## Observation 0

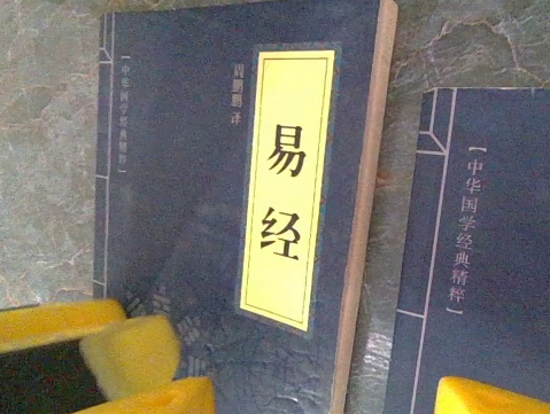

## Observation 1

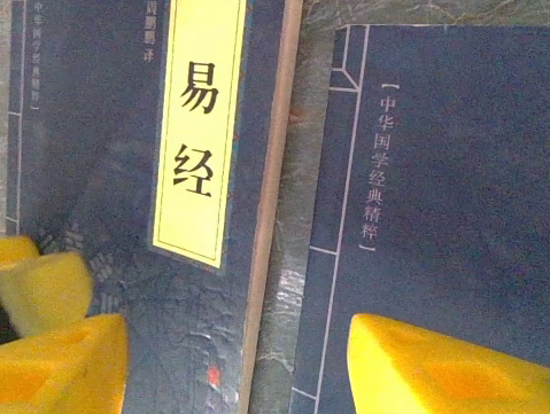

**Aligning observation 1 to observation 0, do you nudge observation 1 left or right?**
right

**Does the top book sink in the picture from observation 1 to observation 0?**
yes

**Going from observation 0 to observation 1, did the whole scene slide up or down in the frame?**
up

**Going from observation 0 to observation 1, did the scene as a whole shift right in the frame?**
no

